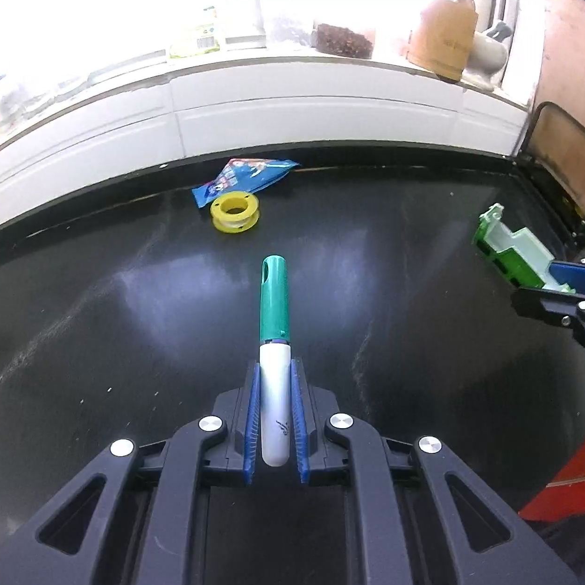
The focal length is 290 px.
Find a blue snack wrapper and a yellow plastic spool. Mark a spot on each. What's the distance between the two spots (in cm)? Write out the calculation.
Blue snack wrapper: pixel (250, 176), depth ~ 34.7 cm
Yellow plastic spool: pixel (235, 212), depth ~ 33.6 cm
Gap in the image plane ~ 5.6 cm
Depth gap = 34.7 - 33.6 = 1.1 cm
Total distance = sqrt(gap in the image plane**2 + depth gap**2) = sqrt(5.6**2 + 1.1**2) = 5.7 cm
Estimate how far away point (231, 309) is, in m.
0.27
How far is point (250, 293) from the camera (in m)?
0.28
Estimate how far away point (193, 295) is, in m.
0.28
